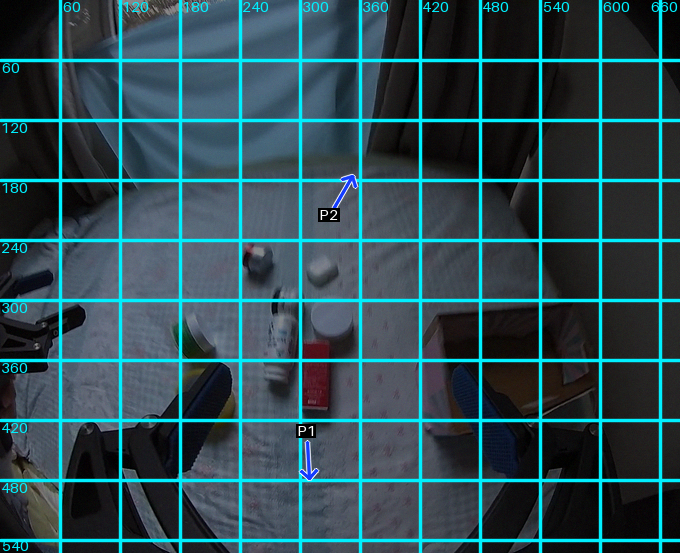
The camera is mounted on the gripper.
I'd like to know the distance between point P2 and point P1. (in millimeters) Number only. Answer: 683
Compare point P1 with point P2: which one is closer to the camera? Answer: point P1
